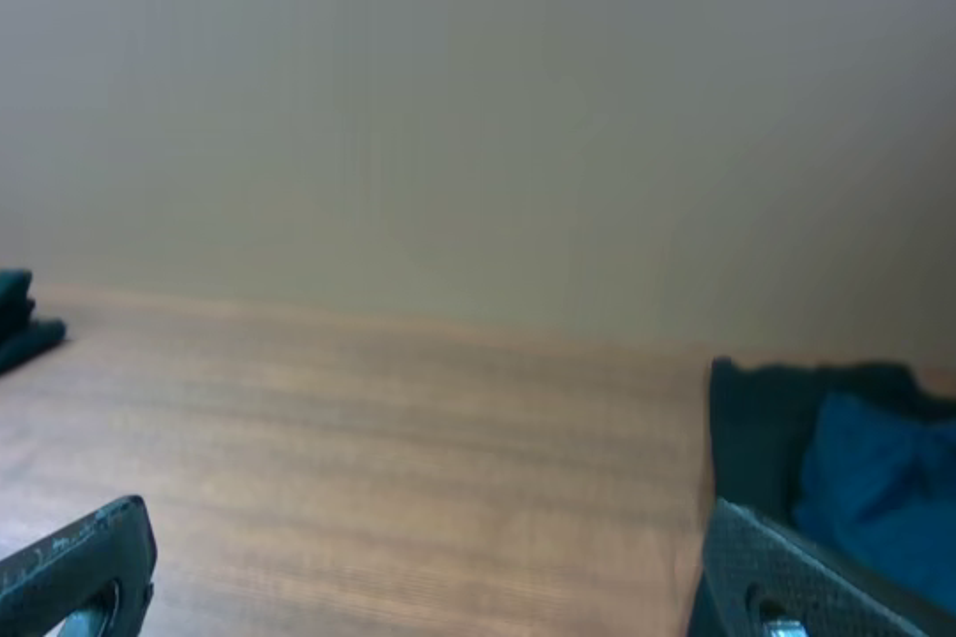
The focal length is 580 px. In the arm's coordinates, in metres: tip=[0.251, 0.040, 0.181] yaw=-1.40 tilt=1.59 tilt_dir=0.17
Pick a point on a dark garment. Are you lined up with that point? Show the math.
Dark garment: at (902, 476)
Going straight down, the gripper lands: below the picture
Offset right in the picture ≈ 0.292 m
Offset up in the picture ≈ 0.217 m
Picture right, in the arm's axes = (cos(yaw), sin(yaw)) = (cos(-1.40), sin(-1.40)) = (0.170, -0.985)
Picture up, in the arm's axes = (-sin(yaw), cos(yaw)) = (0.985, 0.170)
Move = offset right * picture right + offset up * picture up = 0.292 * (0.170, -0.985) + 0.217 * (0.985, 0.170) = (0.263, -0.251) m
Goal = tip + move = (0.251, 0.040) + (0.263, -0.251) = (0.514, -0.211) m
Length of the move = sqrt(0.263^2 + (-0.251)^2) = 0.364 m
Lined up (within 0.02 m)? 0.364 >= 0.02, so no
